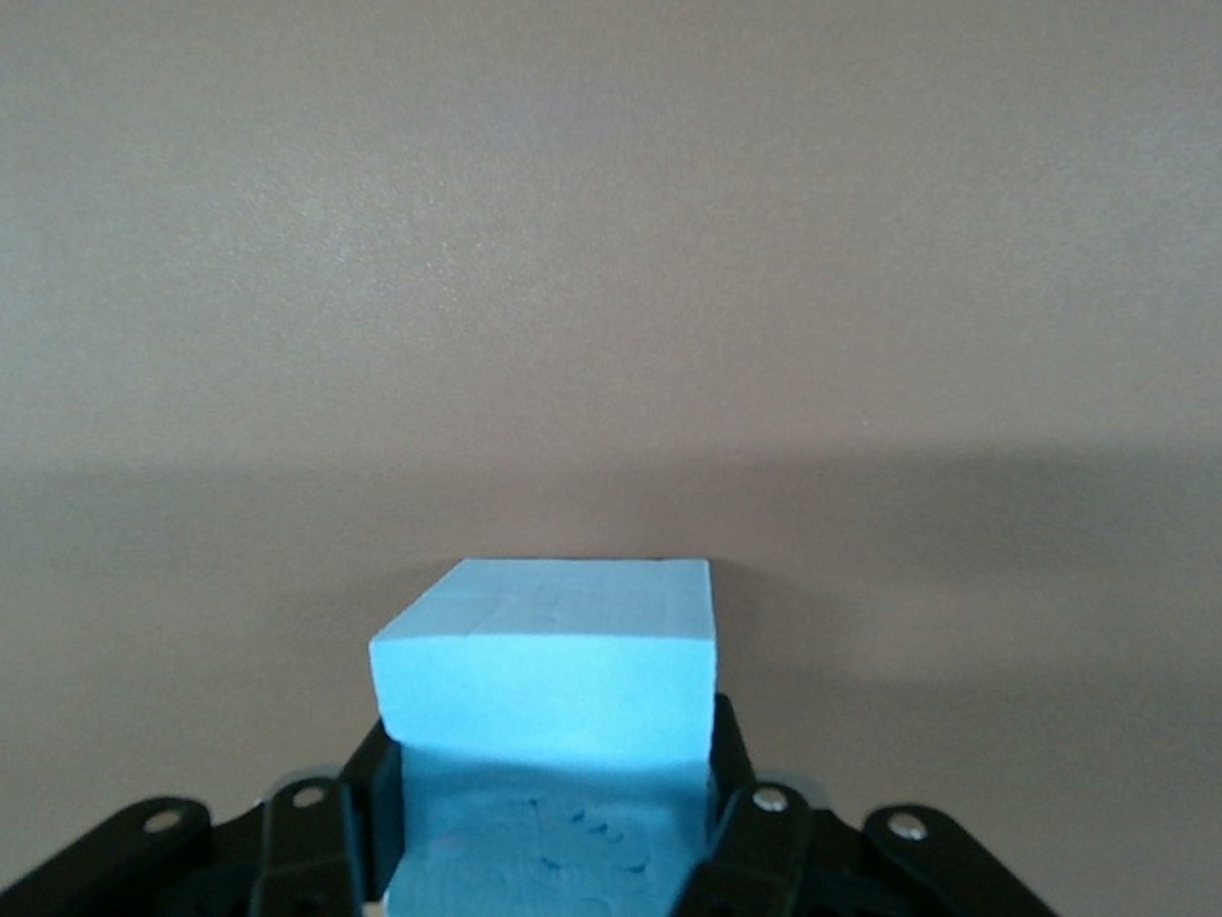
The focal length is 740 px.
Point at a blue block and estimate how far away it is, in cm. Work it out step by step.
Location: (545, 686)
Edges: (396, 738), (709, 738)
Size in pixels = 709 - 396 = 313 px
Physical size ≈ 5.7 cm
Depth = focal length · physical size / size in pixels = 740 · 5.7 / 313 = 13.5 cm
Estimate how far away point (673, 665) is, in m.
0.13
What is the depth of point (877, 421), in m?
0.18
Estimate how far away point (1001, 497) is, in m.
0.17
